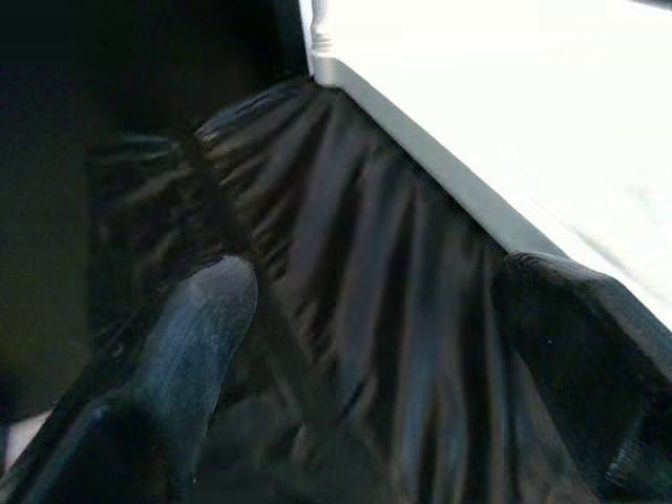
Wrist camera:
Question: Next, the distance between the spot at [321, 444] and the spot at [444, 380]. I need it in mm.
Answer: ~65 millimeters

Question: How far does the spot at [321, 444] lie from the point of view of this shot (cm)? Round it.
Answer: About 19 centimeters from the camera.

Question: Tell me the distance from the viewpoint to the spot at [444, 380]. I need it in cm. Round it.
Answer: It's roughly 20 centimeters from the lens.

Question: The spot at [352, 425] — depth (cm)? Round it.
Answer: Looks like 19 centimeters.

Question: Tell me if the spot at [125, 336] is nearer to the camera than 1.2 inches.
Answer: no

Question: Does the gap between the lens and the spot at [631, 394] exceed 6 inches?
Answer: no

